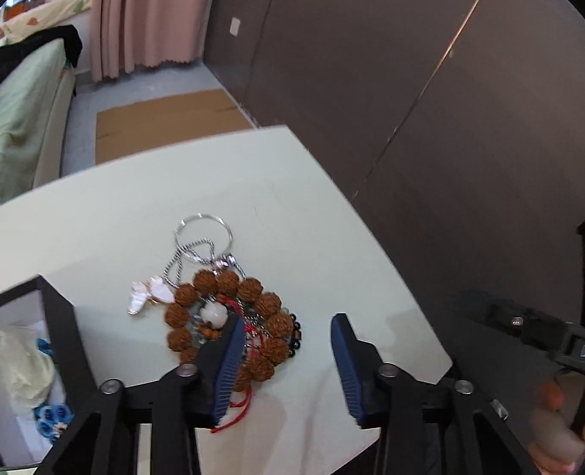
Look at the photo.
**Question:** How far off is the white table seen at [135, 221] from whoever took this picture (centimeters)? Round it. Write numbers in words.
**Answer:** twenty-one centimetres

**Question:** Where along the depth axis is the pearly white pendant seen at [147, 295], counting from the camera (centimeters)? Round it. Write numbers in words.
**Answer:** eighteen centimetres

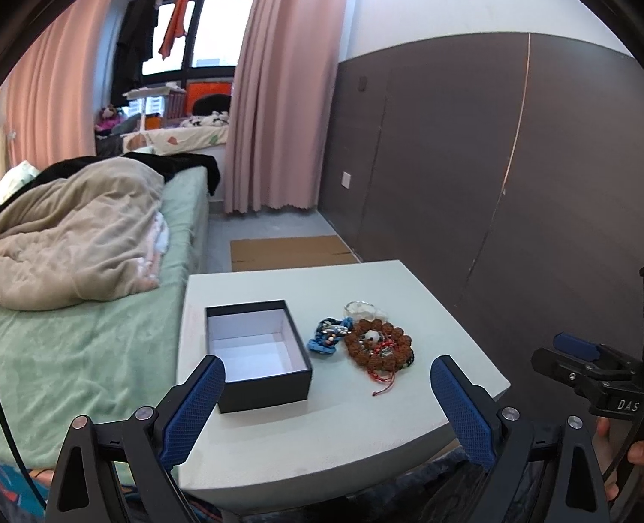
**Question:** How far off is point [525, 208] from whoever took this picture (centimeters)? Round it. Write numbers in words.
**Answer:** fifty-four centimetres

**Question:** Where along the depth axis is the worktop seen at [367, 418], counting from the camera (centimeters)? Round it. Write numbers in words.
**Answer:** twenty-five centimetres

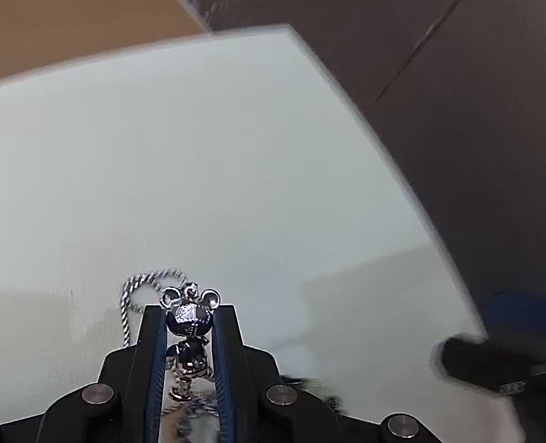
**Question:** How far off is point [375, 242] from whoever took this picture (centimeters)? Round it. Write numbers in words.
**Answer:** twenty-three centimetres

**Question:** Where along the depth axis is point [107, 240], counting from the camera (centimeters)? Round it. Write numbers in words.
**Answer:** seventeen centimetres

